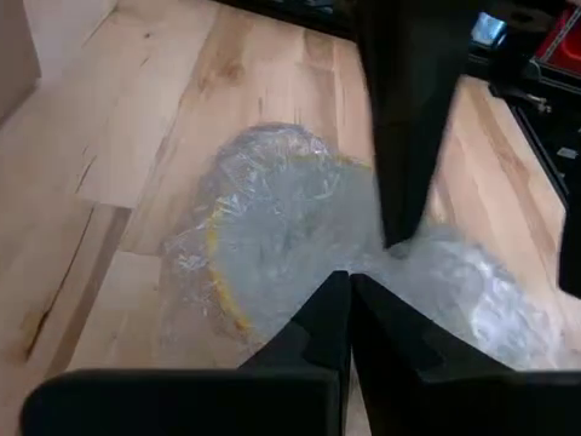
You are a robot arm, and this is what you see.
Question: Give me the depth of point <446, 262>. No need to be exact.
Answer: about 13 centimeters

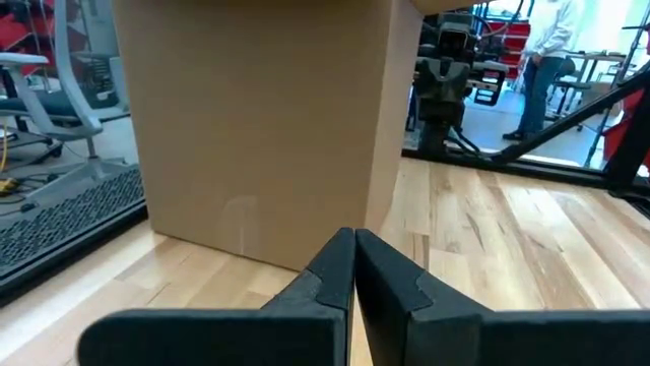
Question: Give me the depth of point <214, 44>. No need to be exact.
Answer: about 26 centimeters

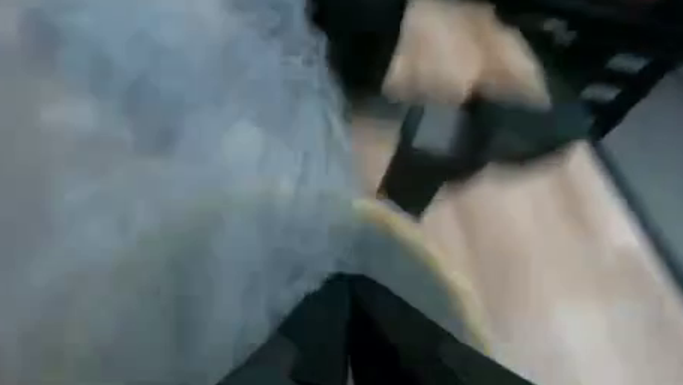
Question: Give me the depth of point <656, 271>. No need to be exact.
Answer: about 32 centimeters

